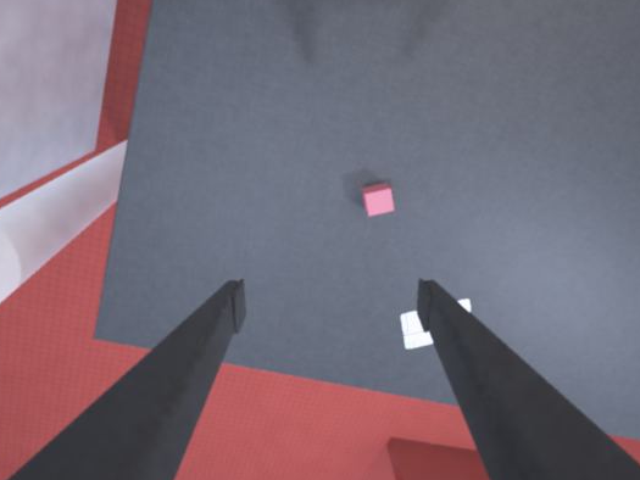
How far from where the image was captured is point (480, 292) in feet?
1.605

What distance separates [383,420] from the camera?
4.948 feet

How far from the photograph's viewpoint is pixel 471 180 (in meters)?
0.426

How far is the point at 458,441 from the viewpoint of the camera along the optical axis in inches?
62.73

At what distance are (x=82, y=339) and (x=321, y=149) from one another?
117.4cm

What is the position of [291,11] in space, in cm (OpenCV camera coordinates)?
(-2.4, -20.1, 34.4)

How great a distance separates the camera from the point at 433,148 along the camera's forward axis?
407 millimetres

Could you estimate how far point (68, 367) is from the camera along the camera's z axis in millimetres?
1287

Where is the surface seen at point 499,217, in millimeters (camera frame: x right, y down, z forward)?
(203, -26, 447)

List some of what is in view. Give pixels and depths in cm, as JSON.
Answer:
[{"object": "block", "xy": [377, 199], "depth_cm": 40.5}]

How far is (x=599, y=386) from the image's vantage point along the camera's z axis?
577mm

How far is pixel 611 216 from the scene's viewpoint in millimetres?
459

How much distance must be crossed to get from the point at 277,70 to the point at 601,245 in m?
0.427

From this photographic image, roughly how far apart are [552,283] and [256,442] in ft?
4.308
